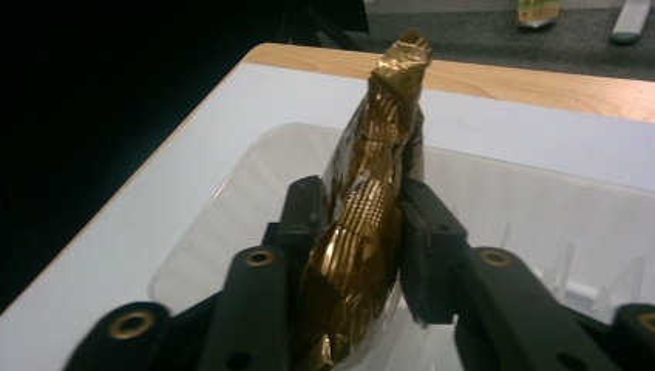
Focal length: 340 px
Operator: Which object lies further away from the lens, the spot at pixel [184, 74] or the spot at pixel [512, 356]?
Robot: the spot at pixel [184, 74]
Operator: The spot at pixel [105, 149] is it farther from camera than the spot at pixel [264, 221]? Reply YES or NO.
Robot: YES
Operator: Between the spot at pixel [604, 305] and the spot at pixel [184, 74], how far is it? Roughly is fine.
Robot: about 599 mm
